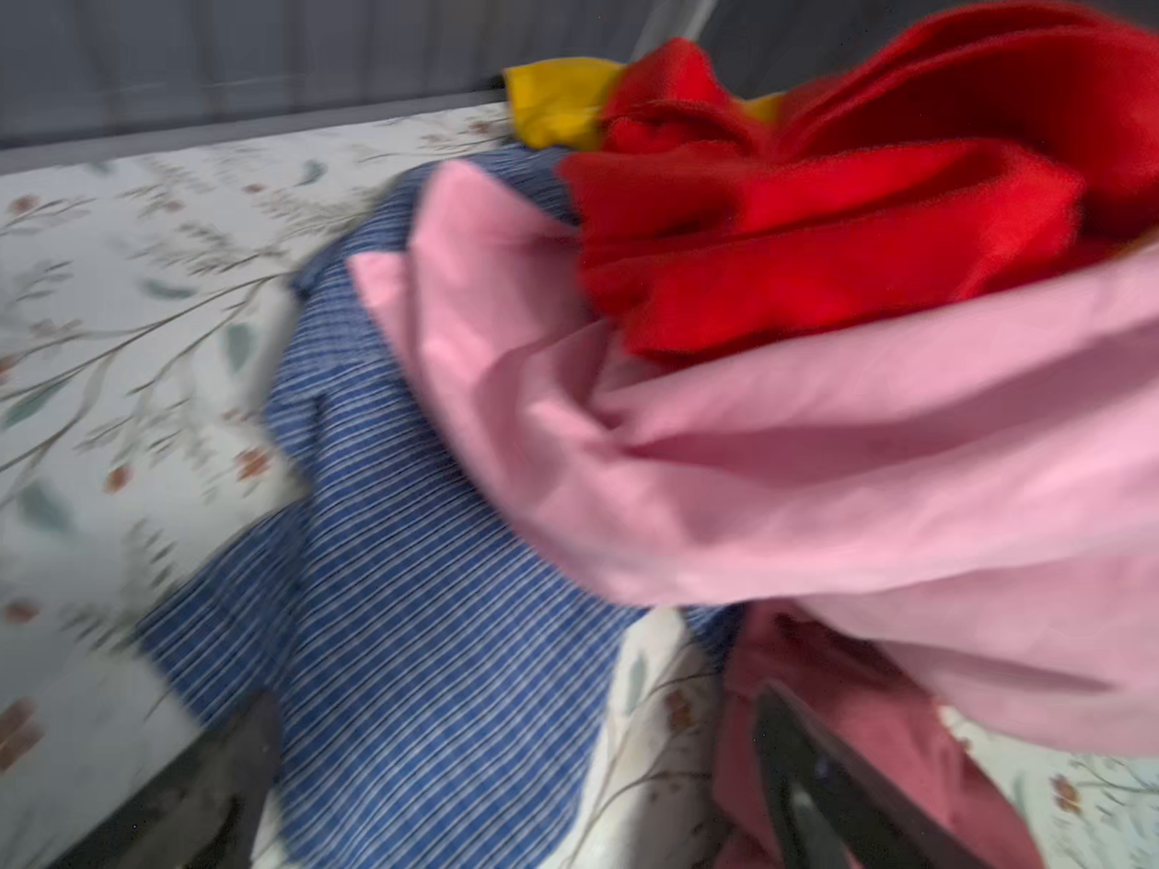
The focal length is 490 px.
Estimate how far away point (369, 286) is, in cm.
23.2
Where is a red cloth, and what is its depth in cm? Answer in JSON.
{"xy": [951, 173], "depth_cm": 11.2}
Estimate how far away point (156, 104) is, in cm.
30.3
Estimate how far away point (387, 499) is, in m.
0.199
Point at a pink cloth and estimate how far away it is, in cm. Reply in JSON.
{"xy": [975, 445], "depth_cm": 11.0}
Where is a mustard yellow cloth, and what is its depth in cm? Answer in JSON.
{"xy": [560, 92], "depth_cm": 39.7}
